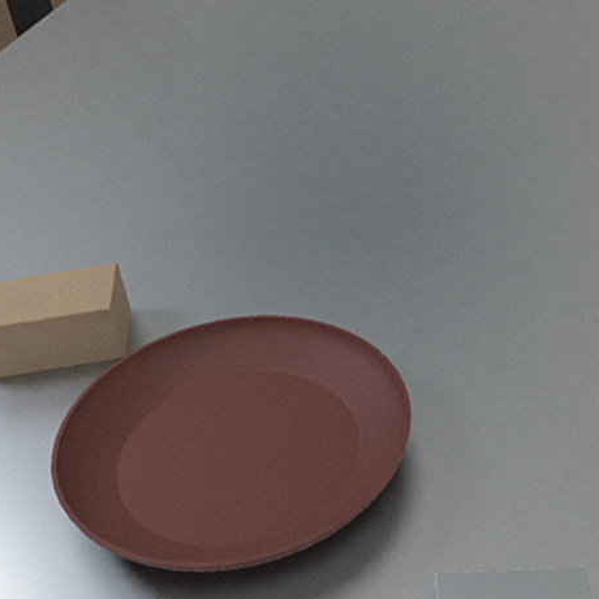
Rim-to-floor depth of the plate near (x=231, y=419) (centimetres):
2.1
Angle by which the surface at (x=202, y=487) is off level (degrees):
0
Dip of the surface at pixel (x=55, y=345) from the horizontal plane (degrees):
90
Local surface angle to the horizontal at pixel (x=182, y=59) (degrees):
0
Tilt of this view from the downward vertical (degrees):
56
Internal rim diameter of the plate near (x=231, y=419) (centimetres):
17.9
